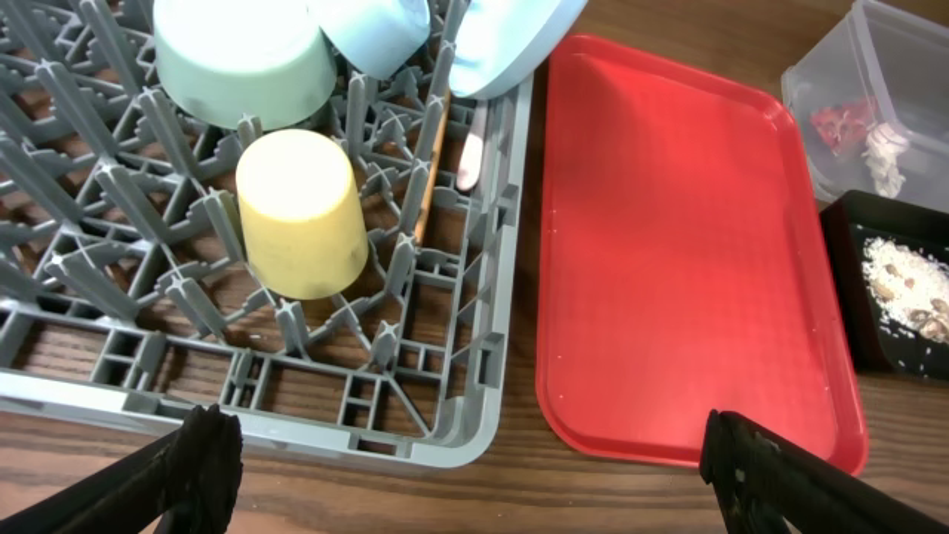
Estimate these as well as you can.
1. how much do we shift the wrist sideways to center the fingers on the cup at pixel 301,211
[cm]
Roughly 8.5 cm left for the cup at pixel 301,211.
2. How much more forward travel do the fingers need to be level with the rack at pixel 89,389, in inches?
I'd say 3.3 in.
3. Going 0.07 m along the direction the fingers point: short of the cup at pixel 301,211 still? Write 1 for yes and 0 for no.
1
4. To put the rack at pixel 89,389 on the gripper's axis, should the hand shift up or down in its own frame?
In the tool frame, pointing straight at the rack at pixel 89,389 requires the gripper to move down.
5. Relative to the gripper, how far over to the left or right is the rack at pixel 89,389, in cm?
About 16.0 cm left, I think.
